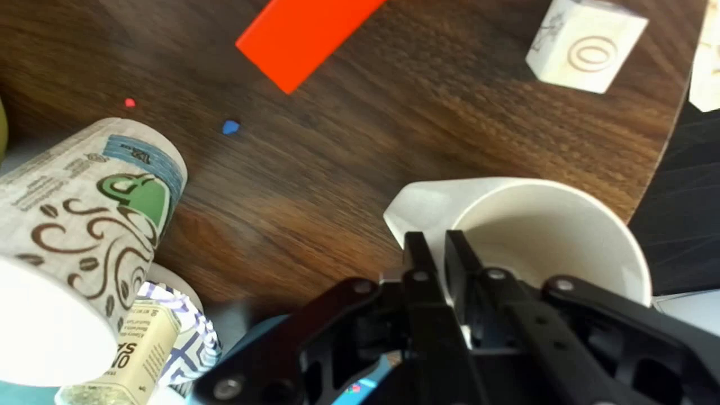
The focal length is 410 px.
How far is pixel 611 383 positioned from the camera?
0.246ft

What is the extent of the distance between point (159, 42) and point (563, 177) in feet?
0.73

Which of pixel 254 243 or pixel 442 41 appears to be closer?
pixel 442 41

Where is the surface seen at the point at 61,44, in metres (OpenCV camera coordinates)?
(-0.145, -0.077, 0.198)

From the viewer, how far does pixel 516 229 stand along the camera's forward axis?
0.22 m

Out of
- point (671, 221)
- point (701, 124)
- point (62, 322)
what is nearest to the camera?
point (62, 322)

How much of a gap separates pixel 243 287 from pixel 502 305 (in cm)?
24.1

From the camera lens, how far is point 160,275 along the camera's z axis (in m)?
0.28

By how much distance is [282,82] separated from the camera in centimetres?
17.4

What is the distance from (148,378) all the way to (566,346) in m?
0.29

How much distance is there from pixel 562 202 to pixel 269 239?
0.18 m

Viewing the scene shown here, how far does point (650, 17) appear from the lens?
0.18 meters

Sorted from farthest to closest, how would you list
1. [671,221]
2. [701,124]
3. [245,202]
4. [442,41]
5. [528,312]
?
[671,221] > [701,124] > [245,202] > [442,41] > [528,312]

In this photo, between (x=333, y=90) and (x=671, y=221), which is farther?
(x=671, y=221)

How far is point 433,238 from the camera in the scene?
6.91 inches

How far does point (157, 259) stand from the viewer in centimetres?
29.5

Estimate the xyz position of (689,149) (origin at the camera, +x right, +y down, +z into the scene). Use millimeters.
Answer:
(959, -163, 1214)

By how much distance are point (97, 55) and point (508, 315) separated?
0.22 meters

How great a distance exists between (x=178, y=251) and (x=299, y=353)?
0.23 m

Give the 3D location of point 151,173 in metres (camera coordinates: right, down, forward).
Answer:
(-0.106, -0.016, 0.206)

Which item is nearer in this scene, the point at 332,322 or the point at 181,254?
the point at 332,322

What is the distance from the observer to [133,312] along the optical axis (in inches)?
11.78

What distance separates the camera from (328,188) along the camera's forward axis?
246 millimetres
